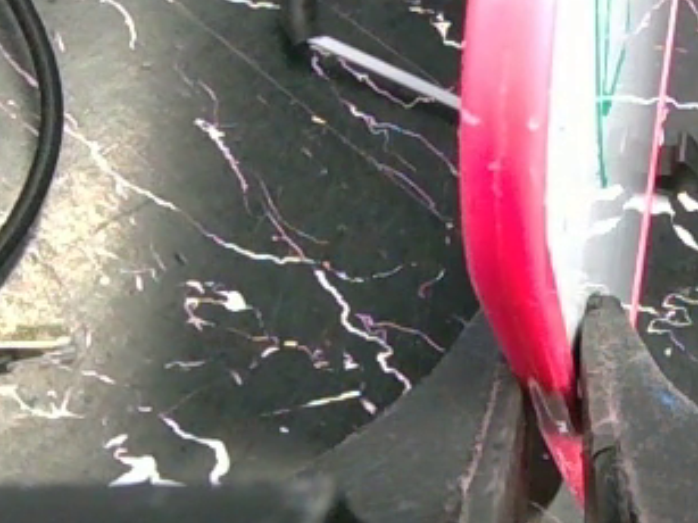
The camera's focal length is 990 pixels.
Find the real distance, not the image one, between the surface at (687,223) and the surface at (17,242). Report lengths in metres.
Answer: 0.244 m
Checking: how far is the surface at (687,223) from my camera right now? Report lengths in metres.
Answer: 0.386 m
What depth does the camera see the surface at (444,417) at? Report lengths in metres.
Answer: 0.093 m
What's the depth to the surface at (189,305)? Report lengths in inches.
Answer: 12.6 in
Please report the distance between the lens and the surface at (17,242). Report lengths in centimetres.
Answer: 30.3 cm
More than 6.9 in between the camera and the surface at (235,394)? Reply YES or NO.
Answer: YES
